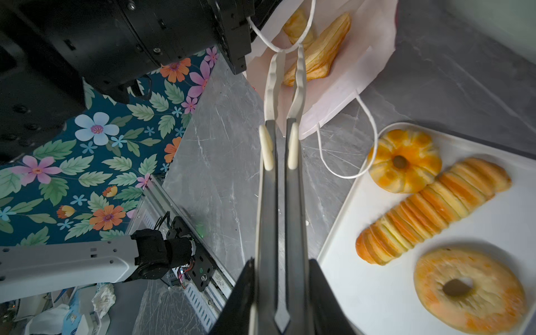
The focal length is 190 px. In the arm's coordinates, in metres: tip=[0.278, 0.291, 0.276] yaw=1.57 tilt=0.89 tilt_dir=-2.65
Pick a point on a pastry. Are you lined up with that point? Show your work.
Pastry: pixel (406, 165)
Spot straight below the gripper: (357, 235)
Offset right in the image: about 0.079 m
Offset up in the image: about 0.089 m
Image right, in the arm's axes = (cos(yaw), sin(yaw)) = (cos(1.57), sin(1.57)) = (0.001, 1.000)
Image up, in the arm's axes = (-sin(yaw), cos(yaw)) = (-1.000, 0.001)
Move = offset right * image right + offset up * image up = 0.079 * (0.001, 1.000) + 0.089 * (-1.000, 0.001) = (-0.089, 0.079) m
New position = tip + move = (0.278, 0.291) + (-0.089, 0.079) = (0.189, 0.370) m
Distance to move = sqrt((-0.089)^2 + 0.079^2) = 0.119 m
Lined up (within 0.02 m)? 0.119 >= 0.02, so no
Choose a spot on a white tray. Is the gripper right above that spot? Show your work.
White tray: pixel (373, 290)
Spot straight below the gripper: (357, 235)
Offset right in the image: about 0.013 m
Offset up in the image: about -0.074 m
Image right, in the arm's axes = (cos(yaw), sin(yaw)) = (cos(1.57), sin(1.57)) = (0.001, 1.000)
Image up, in the arm's axes = (-sin(yaw), cos(yaw)) = (-1.000, 0.001)
Move = offset right * image right + offset up * image up = 0.013 * (0.001, 1.000) + (-0.074) * (-1.000, 0.001) = (0.074, 0.013) m
New position = tip + move = (0.278, 0.291) + (0.074, 0.013) = (0.352, 0.304) m
Distance to move = sqrt(0.074^2 + 0.013^2) = 0.075 m
Lined up (within 0.02 m)? 0.075 >= 0.02, so no
